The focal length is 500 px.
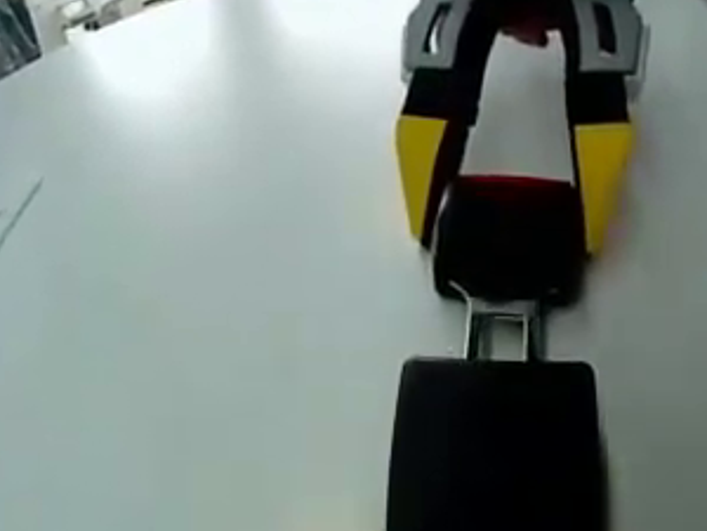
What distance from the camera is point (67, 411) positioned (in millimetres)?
172

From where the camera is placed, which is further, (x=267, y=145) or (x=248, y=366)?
(x=267, y=145)

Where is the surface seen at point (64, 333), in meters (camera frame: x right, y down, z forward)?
(-0.135, 0.027, 0.201)

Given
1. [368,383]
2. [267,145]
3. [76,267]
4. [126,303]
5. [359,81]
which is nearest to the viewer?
[368,383]

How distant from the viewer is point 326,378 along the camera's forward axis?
15.9 cm

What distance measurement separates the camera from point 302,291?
18.6 centimetres

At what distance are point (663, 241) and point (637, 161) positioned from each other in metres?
0.055

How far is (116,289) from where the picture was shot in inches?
8.31

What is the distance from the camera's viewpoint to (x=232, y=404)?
15.9 cm

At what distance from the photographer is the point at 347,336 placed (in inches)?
6.63

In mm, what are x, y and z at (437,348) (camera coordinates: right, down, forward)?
(27, 27, 158)

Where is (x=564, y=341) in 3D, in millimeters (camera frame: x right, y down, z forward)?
(68, 24, 149)

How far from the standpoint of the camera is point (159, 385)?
17.1 centimetres

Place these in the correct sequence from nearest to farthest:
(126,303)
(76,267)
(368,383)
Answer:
(368,383) → (126,303) → (76,267)

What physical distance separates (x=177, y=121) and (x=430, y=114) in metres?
0.199

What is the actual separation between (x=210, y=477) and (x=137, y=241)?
13.1 centimetres

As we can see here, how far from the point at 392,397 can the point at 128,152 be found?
0.249m

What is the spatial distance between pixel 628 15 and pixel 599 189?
0.076 meters

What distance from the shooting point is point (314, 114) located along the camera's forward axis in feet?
0.906

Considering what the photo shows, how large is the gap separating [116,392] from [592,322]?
0.578 ft

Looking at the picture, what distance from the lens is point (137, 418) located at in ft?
0.535

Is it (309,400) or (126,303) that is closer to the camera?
(309,400)

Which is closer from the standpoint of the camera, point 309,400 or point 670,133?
point 309,400
